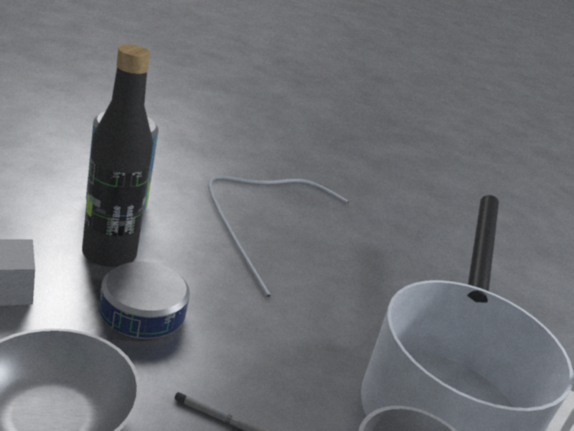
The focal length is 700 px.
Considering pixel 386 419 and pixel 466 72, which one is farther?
pixel 466 72

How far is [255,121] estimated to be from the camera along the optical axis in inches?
46.28

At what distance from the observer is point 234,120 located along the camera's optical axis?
3.810ft

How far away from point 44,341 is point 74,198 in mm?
284

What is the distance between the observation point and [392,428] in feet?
1.690

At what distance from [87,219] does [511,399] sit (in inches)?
18.54

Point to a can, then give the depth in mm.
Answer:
(143, 299), 661 mm

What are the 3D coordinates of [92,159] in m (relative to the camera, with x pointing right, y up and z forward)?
(-0.195, 0.056, 0.702)

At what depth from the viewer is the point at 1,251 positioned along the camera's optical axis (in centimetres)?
66.3

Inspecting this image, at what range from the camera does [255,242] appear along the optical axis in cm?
85.6

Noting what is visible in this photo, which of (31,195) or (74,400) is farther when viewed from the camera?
(31,195)

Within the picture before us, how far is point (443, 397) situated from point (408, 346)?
0.163m

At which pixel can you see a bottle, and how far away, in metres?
(120, 166), 0.689 metres

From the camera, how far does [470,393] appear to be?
0.702 m

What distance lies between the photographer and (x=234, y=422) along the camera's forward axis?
1.958ft

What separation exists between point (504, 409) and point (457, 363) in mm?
184

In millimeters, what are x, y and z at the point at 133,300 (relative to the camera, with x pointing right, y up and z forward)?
(-144, -80, 657)

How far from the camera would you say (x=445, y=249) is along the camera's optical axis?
3.117 feet

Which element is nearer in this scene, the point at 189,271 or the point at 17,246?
the point at 17,246

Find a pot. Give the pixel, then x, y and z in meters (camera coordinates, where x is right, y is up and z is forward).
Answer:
(468, 351), at (0.189, -0.142, 0.730)
